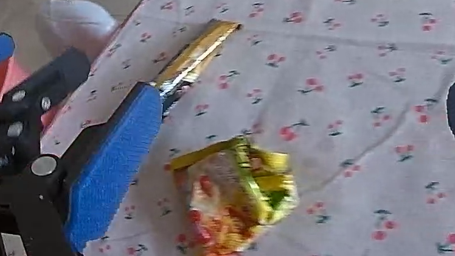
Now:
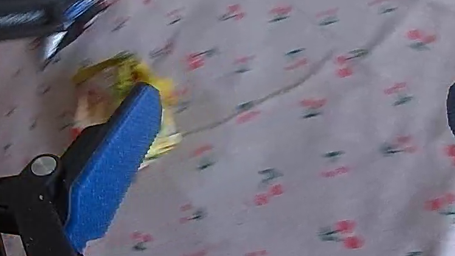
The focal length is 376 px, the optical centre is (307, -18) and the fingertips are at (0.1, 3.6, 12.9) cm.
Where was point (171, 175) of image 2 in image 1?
[294, 233]
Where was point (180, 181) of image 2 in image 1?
[304, 237]
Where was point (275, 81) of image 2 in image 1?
[368, 137]
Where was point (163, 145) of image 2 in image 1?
[283, 211]
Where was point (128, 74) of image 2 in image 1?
[244, 157]
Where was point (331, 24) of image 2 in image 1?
[402, 81]
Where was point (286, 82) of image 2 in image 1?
[378, 136]
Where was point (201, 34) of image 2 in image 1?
[287, 109]
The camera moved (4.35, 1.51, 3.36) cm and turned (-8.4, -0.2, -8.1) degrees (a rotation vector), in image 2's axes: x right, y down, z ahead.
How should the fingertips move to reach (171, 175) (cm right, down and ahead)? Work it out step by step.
In image 1: (294, 233)
Lens distortion: too large to triangulate
Estimated depth ≈ 16.3 cm
Right of the camera ≈ -6.9 cm
Down from the camera ≈ 9.7 cm
Offset = (right, down, depth) - fingertips = (-6.9, 9.7, 16.3) - (0.1, 3.6, 12.9) = (-7.0, 6.1, 3.4) cm
Between the fingers? no
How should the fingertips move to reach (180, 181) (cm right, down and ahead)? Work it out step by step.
In image 1: (304, 237)
Lens distortion: too large to triangulate
Estimated depth ≈ 16.0 cm
Right of the camera ≈ -6.3 cm
Down from the camera ≈ 9.9 cm
Offset = (right, down, depth) - fingertips = (-6.3, 9.9, 16.0) - (0.1, 3.6, 12.9) = (-6.4, 6.3, 3.1) cm
Between the fingers? no
